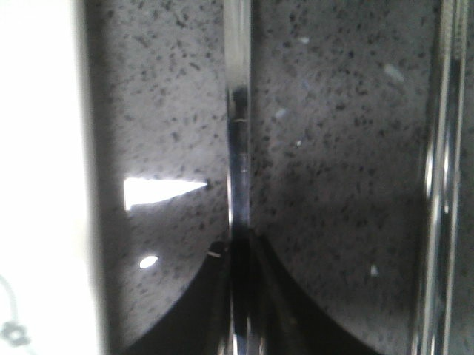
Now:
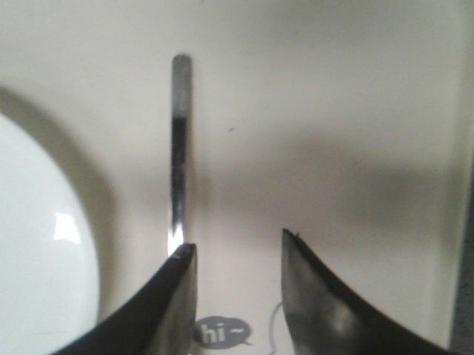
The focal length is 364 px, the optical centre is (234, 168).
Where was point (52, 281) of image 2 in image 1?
out of view
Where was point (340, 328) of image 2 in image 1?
on the gripper
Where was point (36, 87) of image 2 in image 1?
out of view
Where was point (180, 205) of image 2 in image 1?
out of view
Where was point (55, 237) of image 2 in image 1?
out of view
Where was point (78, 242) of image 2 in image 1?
out of view
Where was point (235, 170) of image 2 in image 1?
out of view
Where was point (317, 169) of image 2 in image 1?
out of view
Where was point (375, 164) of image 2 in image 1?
out of view
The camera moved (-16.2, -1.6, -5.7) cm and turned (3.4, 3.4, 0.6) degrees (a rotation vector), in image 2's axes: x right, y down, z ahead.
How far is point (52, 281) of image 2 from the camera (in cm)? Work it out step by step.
Same point in image 1: out of view, so can't triangulate
Depth by eye ≈ 18.3 cm
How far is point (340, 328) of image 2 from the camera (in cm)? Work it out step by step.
Same point in image 1: it moves with the camera, so can't triangulate
Depth by eye ≈ 6.9 cm
